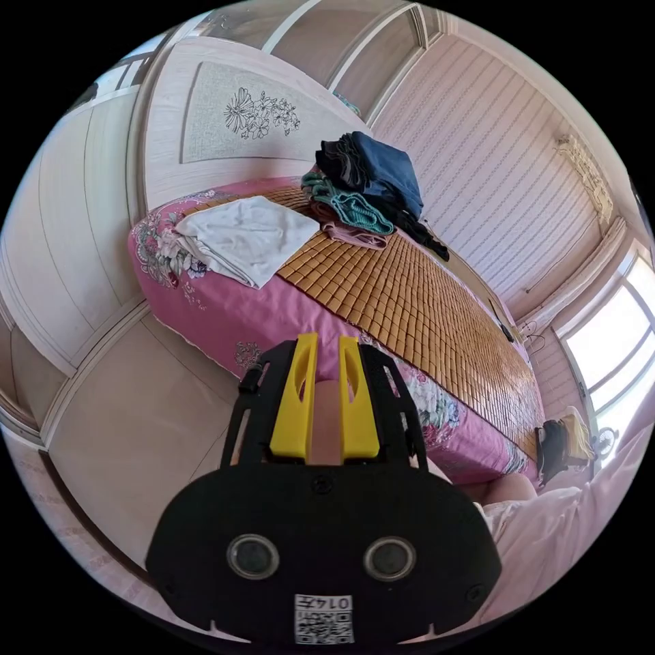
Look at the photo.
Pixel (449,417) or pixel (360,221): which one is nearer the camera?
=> pixel (449,417)
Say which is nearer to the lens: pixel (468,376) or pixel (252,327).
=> pixel (252,327)
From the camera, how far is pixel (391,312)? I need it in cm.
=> 49.4 centimetres
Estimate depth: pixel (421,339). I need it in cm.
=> 49.3 centimetres
